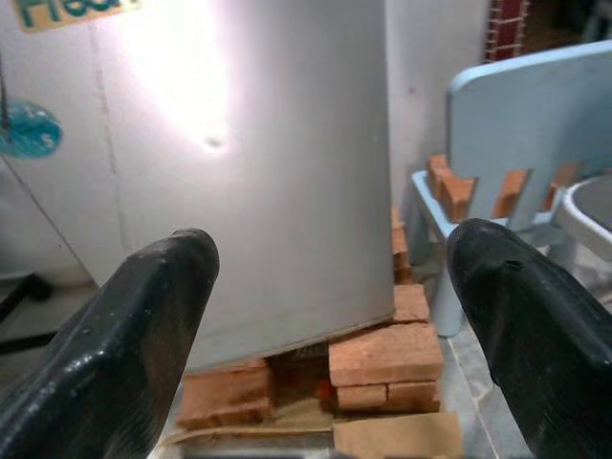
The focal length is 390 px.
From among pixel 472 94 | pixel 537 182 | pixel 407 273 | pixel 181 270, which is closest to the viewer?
pixel 181 270

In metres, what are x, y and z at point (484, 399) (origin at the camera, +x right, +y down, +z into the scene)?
(0.377, 0.370, 0.838)

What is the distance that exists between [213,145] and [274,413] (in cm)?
65.9

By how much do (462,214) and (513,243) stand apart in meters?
0.756

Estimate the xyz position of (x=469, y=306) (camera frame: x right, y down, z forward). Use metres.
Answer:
(0.037, 0.018, 0.089)

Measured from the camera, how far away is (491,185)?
26.65 inches

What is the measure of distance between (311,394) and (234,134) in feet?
2.193

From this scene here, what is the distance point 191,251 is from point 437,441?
0.835 m

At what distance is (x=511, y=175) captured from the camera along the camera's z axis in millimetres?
674

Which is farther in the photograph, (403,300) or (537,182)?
(403,300)

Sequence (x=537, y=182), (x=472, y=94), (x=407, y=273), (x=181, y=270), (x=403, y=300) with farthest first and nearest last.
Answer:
(x=407, y=273)
(x=403, y=300)
(x=537, y=182)
(x=472, y=94)
(x=181, y=270)

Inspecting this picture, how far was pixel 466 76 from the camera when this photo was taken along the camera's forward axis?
1.752 ft

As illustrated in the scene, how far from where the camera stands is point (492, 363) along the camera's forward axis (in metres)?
0.081

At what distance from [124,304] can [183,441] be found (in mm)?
973

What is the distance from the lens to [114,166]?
0.454m

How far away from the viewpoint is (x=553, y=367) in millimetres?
62

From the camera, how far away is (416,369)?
746mm

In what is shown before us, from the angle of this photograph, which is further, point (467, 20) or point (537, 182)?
point (467, 20)

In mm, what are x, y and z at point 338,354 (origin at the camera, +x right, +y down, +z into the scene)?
(56, 250, 773)

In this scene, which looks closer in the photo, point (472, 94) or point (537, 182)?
point (472, 94)

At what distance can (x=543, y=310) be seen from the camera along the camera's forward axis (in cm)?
6.4

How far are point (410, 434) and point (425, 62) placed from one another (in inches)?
31.87

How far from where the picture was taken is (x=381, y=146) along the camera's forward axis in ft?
1.636
